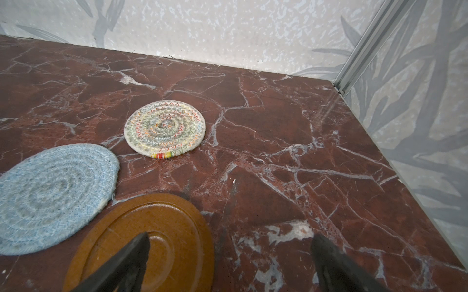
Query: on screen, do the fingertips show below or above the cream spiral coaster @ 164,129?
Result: below
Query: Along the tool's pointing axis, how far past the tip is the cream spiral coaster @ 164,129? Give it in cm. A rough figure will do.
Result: 15
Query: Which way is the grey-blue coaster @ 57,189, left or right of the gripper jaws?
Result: left
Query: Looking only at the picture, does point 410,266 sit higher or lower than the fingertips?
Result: lower
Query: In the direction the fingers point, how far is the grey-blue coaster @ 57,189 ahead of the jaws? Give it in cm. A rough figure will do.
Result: 7
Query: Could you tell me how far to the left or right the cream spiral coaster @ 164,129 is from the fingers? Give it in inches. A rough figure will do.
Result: 3 to the left
